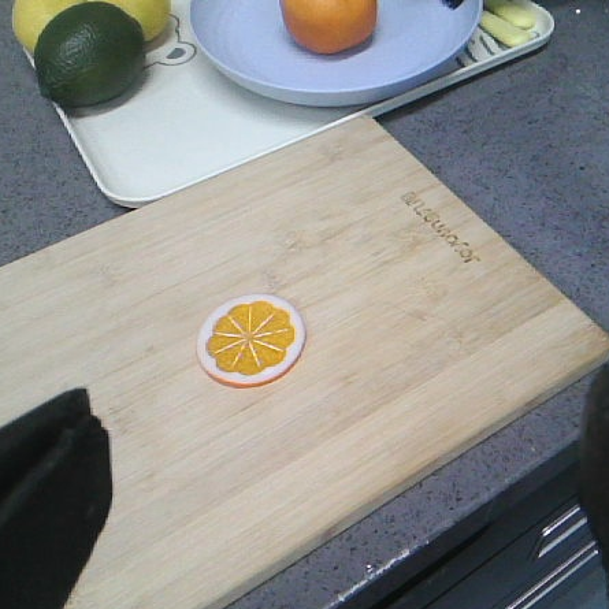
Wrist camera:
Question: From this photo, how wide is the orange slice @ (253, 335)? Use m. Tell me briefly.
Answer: Approximately 0.056 metres.

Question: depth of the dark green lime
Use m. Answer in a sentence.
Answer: That's 0.479 metres.

